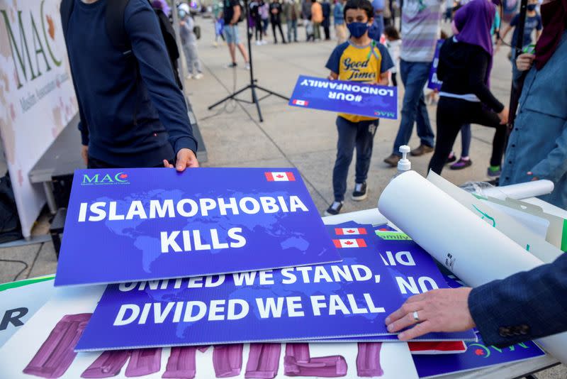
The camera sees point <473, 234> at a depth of 5 ft.
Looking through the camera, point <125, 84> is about 7 ft away.
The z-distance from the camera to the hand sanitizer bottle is 6 ft.
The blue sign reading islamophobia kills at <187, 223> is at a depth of 5 ft.
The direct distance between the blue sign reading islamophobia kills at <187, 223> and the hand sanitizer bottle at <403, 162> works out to 2 ft.
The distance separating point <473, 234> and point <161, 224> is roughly 2 ft.
